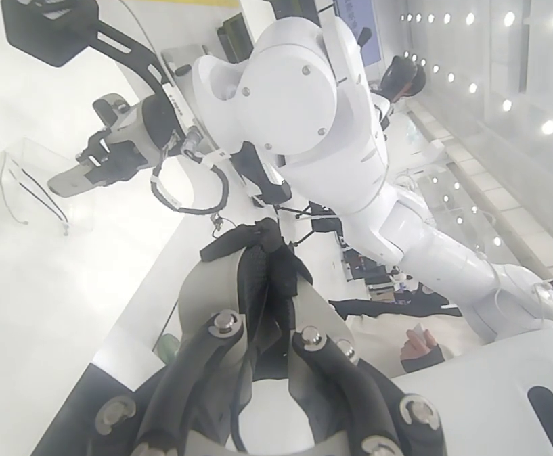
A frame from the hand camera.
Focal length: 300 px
- Is the point at (48, 163) or is the point at (363, 2) the farther one from the camera? Reply in plain English.
- It's the point at (363, 2).
- Is the point at (177, 147) or is the point at (457, 74) the farther one from the camera? Reply in plain English.
- It's the point at (457, 74).
- Is the point at (243, 181) or is the point at (284, 60) the farther one from the camera? Reply in plain English.
- It's the point at (243, 181).
- what is distance of the point at (304, 50) to the camera
A rough figure will do. Reply in plain English.
- Depth: 9 inches.
- How far is it from the point at (304, 50) over to the point at (363, 2)? A rough figure will do. Reply in plain English.
- About 271 inches.
- how far apart the point at (457, 74) and the point at (284, 60)
A rough figure will do. Reply in plain English.
- Best guess: 296 inches.
